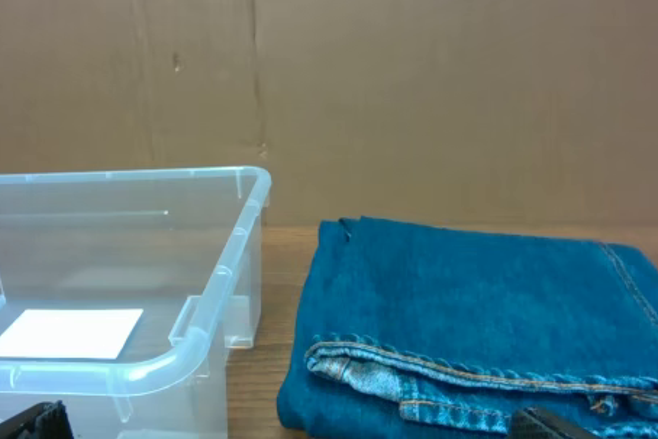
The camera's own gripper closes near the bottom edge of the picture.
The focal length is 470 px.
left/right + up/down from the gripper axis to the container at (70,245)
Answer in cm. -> Left by 21.8 centimetres, down by 11.2 centimetres
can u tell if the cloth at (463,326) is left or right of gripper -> Right
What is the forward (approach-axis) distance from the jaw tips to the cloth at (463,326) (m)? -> 0.217 metres
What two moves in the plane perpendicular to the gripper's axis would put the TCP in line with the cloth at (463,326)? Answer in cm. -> Right by 12.6 centimetres, down by 11.5 centimetres
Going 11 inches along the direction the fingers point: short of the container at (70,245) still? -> Yes
